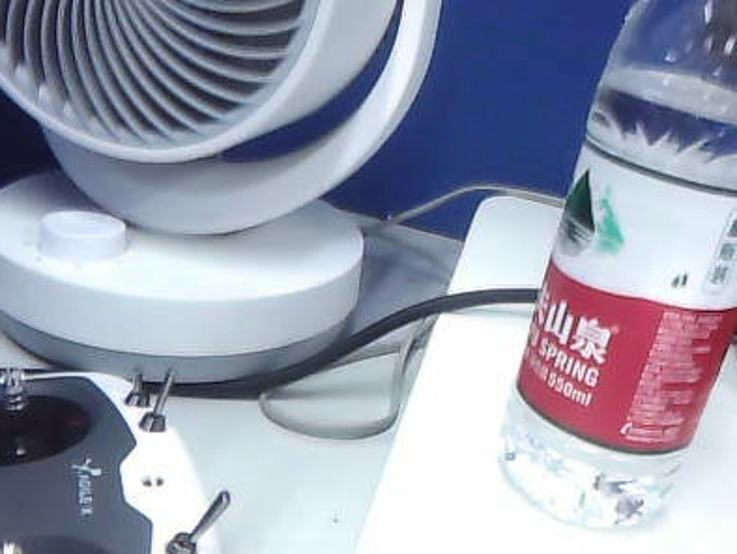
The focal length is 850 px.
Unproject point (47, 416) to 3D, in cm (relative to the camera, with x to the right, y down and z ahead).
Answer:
(-11.3, 4.9, 30.5)

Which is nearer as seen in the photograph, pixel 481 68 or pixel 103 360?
pixel 103 360

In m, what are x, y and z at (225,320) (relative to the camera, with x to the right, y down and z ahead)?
(-0.067, 0.021, 0.400)

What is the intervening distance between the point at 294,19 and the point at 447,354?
0.514 ft

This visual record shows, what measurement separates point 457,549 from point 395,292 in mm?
288

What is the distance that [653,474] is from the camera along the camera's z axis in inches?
11.01

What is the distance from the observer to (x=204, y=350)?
0.404m

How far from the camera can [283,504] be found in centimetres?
35.9

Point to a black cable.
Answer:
[339,349]

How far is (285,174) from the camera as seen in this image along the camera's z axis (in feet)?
1.362

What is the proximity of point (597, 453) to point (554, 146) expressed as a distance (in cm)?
35.6

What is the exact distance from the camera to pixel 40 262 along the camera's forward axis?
0.402 m

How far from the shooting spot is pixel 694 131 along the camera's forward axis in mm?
228

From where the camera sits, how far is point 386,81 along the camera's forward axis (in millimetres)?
409

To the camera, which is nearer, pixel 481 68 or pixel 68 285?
pixel 68 285

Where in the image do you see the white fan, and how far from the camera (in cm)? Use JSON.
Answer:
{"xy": [182, 77], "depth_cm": 36.9}

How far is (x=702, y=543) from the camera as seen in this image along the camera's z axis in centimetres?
29.3

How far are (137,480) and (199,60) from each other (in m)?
0.176

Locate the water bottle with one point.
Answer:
[668,212]
